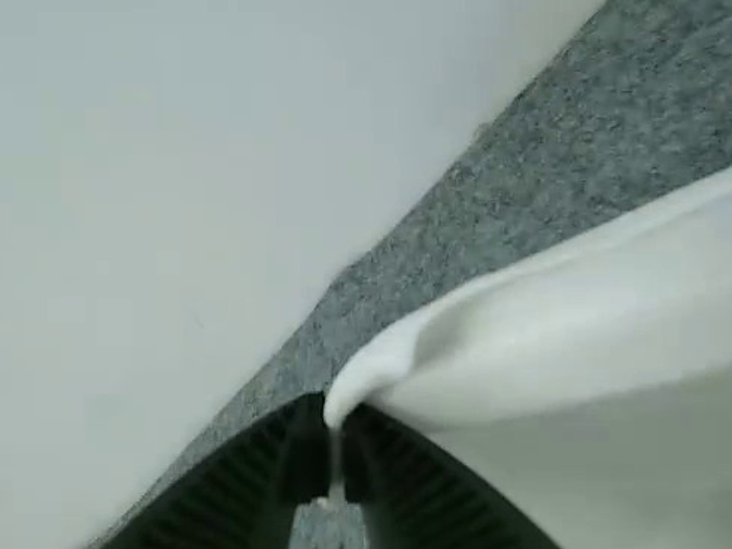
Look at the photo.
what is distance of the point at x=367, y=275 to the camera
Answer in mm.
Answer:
374 mm
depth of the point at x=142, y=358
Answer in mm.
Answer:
377 mm
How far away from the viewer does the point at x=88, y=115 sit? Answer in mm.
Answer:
277 mm
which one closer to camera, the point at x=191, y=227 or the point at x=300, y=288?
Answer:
the point at x=191, y=227
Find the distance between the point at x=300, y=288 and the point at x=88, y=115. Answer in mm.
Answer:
147 mm
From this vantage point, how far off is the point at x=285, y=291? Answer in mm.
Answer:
378 mm
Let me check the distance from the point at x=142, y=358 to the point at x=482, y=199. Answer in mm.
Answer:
206 mm
